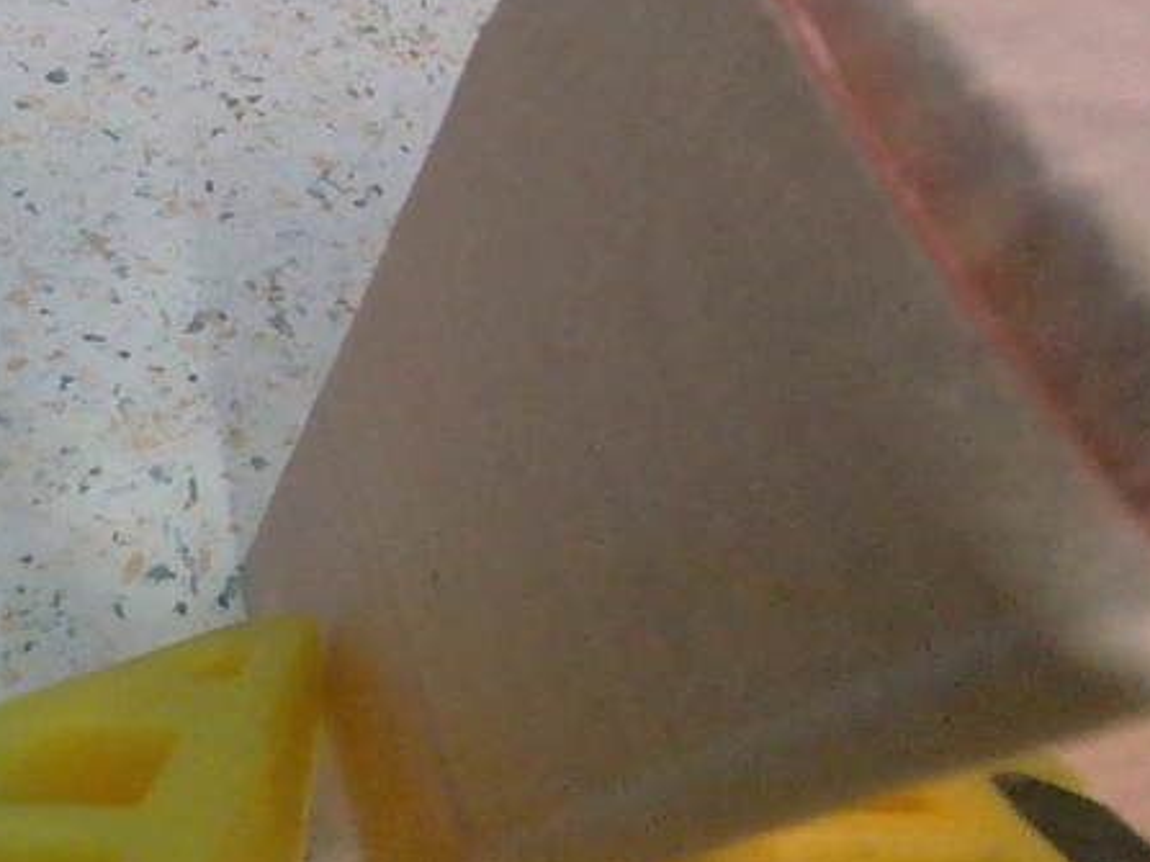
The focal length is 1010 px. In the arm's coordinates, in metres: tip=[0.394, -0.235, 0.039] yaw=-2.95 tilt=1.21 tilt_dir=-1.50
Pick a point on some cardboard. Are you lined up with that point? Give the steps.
Cardboard: pixel (701, 521)
Spot straight below the gripper: (453, 667)
Gap right in the picture ≈ -0.003 m
Gap up in the picture ≈ -0.010 m (measured parallel to the ground, though from here the point appears above the landing spot)
Picture right, in the arm's axes = (cos(yaw), sin(yaw)) = (cos(-2.95), sin(-2.95)) = (-0.982, -0.190)
Picture up, in the arm's axes = (-sin(yaw), cos(yaw)) = (0.190, -0.982)
Move = gap right × picture right + gap up × picture up = -0.003 × (-0.982, -0.190) + (-0.010) × (0.190, -0.982) = (0.001, 0.010) m
Goal = tip + move = (0.394, -0.235) + (0.001, 0.010) = (0.395, -0.225) m
Length of the move = √(0.001² + 0.010²) = 0.010 m
Lined up (within 0.02 m)? 0.010 < 0.02, so yes
